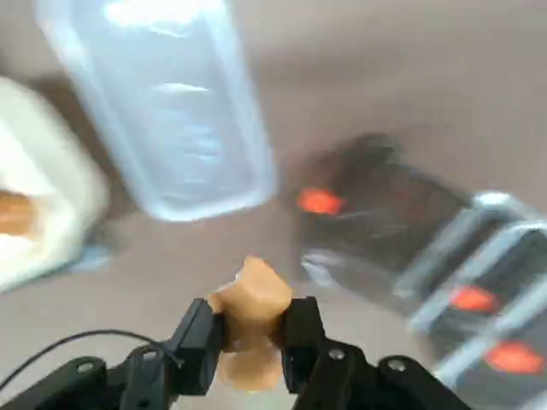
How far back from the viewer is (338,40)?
222 millimetres

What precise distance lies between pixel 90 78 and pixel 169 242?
0.482 ft

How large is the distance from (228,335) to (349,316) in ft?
0.831

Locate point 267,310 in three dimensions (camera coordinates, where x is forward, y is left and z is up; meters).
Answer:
(0.123, 0.003, -0.038)

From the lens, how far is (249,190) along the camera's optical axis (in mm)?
277

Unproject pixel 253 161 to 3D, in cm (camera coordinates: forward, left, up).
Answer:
(26.4, 1.8, 3.7)

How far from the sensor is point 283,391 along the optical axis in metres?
0.418

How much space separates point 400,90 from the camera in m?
0.238

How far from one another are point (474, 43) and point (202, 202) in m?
0.233

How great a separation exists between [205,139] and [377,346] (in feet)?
0.973

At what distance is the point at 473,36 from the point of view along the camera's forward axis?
0.221 metres

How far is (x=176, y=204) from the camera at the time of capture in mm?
284

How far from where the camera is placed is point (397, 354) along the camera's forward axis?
0.382 m

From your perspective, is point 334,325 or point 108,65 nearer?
point 108,65

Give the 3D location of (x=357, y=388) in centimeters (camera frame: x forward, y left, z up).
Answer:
(9.1, -2.3, -5.0)

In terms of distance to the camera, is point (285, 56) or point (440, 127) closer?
point (285, 56)

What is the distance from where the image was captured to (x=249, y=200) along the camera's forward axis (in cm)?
28.0

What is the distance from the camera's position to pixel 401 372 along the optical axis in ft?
0.299

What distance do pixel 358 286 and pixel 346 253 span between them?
0.045m

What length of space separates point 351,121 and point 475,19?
0.331 feet

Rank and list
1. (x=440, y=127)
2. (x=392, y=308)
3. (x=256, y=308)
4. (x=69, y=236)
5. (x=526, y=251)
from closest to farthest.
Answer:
(x=256, y=308)
(x=69, y=236)
(x=526, y=251)
(x=440, y=127)
(x=392, y=308)

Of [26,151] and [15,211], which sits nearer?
[26,151]

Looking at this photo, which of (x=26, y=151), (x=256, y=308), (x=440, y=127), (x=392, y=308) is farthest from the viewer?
(x=392, y=308)
